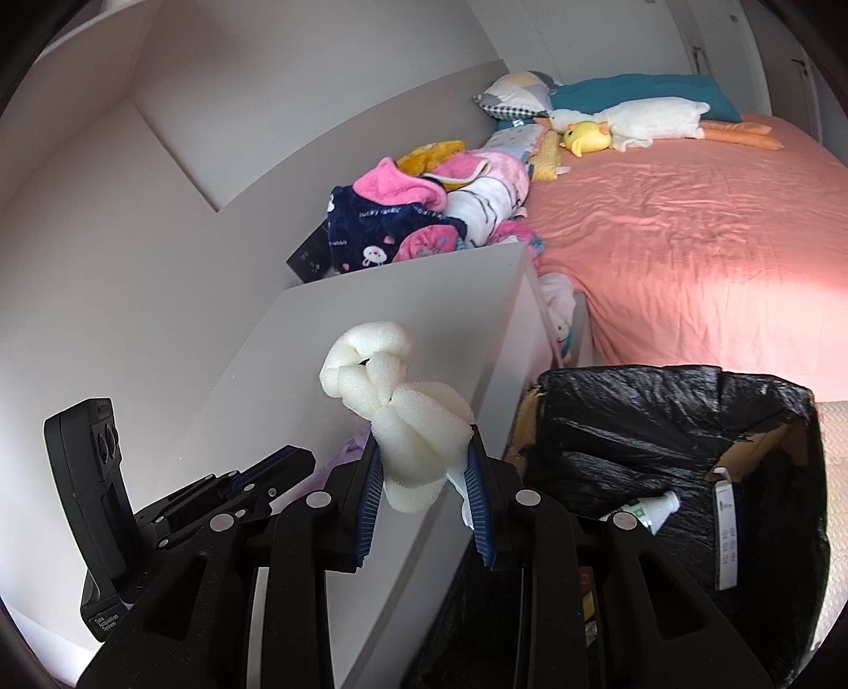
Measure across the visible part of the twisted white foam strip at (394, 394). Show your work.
Real size ≈ 7.1 cm
Edges: (354, 326), (445, 481)
Size in the image = √((445 - 354)² + (481 - 326)²) = 180 px
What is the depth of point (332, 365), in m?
0.130
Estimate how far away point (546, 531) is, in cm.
6.4
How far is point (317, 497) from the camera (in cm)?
7.9
